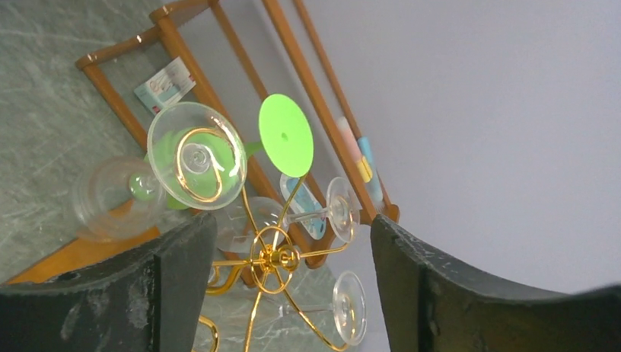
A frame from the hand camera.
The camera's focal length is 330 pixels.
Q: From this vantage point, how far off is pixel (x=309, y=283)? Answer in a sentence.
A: It's about 874 mm away.
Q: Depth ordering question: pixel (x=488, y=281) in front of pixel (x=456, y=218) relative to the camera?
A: Yep
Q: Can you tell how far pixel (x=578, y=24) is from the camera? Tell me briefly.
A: About 486 mm from the camera.
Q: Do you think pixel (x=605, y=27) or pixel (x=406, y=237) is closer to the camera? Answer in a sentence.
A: The nearer one is pixel (x=406, y=237).
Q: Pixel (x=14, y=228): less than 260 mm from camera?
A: Nope
